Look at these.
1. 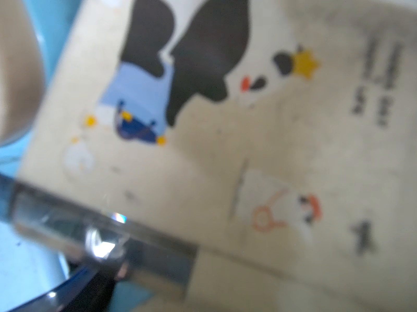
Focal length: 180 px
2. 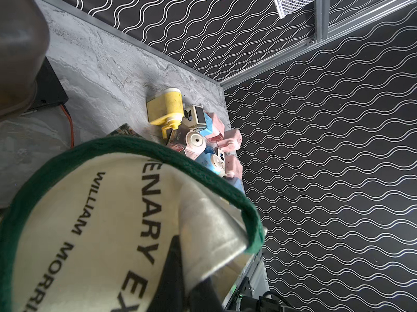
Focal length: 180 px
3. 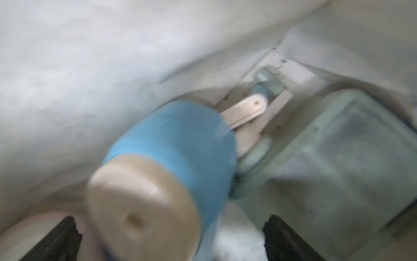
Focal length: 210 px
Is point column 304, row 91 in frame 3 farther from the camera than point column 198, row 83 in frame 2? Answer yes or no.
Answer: No.
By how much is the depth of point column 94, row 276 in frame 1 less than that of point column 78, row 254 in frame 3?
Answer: 2.3 cm.
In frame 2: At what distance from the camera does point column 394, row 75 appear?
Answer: About 62.8 cm.
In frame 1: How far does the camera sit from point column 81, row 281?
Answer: About 6.8 cm.
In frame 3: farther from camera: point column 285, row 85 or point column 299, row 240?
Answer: Point column 285, row 85.
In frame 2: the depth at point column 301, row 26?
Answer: About 61.7 cm.
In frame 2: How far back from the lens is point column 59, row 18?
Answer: About 27.0 cm.
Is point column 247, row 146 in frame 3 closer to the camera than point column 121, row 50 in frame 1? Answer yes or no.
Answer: No.
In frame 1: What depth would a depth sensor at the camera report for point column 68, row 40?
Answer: About 5.3 cm.
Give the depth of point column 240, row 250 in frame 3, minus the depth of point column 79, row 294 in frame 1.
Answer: 9.8 cm.
